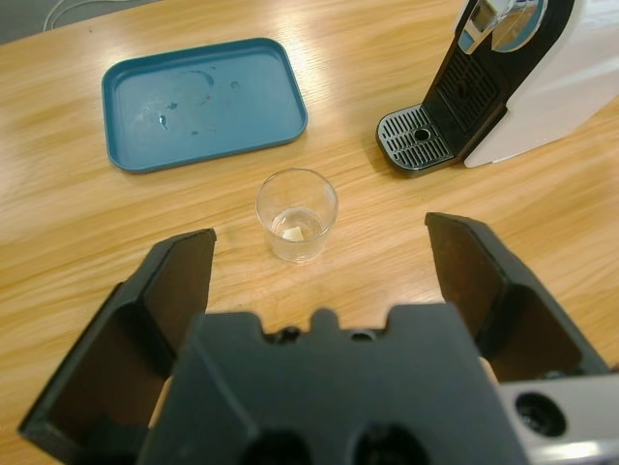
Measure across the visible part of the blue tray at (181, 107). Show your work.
True size ≈ 24.2 cm
Opposite edges: (104, 122), (296, 84)
Size in the image = √((296 - 104)² + (122 - 84)²) = 196 px
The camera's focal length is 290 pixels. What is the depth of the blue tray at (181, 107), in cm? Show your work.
Distance = focal length · true size / size in the image = 290 · 24.2 / 196 = 35.8 cm
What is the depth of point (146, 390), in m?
0.080
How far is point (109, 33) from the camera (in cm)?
39.2
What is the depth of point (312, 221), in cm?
33.4
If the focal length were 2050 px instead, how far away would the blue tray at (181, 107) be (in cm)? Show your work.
Distance = focal length · true size / size in the image = 2050 · 24.2 / 196 = 253.1 cm
